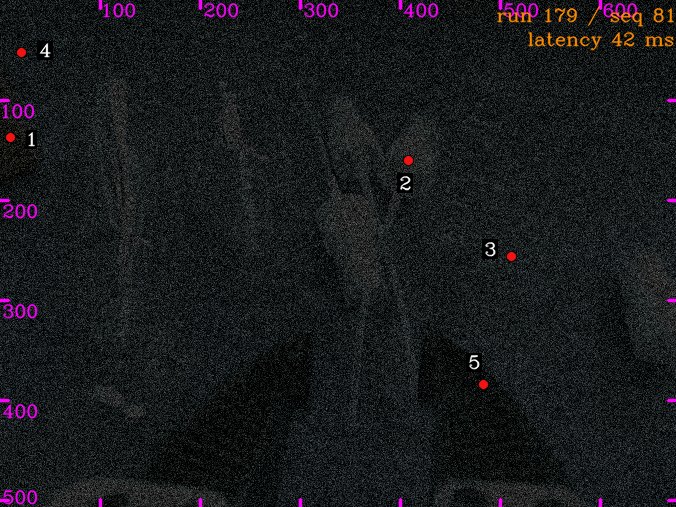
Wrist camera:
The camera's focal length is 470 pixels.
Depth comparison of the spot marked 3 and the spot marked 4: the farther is the spot marked 4.
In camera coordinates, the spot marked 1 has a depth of 200 millimetres.
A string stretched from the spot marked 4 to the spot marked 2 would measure 233 millimetres.
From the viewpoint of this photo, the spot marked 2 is 201 millimetres away.
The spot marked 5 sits 109 millimetres from the camera.
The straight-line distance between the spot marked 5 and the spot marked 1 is 211 millimetres.
